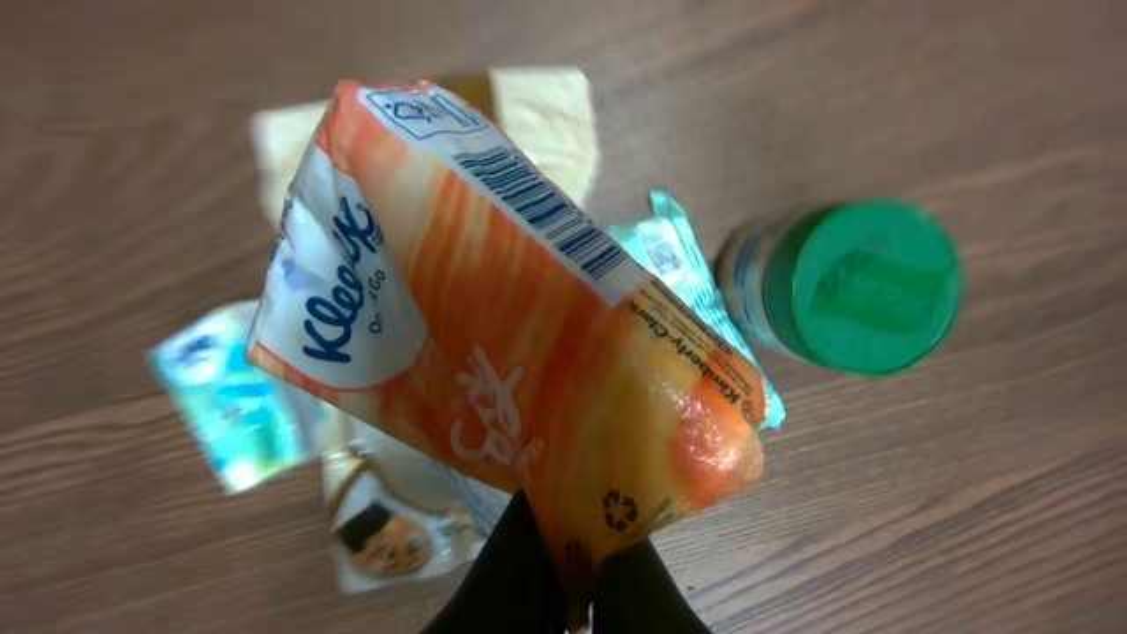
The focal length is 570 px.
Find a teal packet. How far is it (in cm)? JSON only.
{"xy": [249, 414], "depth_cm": 24.6}
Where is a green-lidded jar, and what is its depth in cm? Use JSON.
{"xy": [839, 280], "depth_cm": 20.6}
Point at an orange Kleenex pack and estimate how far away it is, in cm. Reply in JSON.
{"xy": [464, 316], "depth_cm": 7.6}
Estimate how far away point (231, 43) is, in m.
0.26
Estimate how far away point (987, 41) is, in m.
0.29
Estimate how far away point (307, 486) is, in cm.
28.4
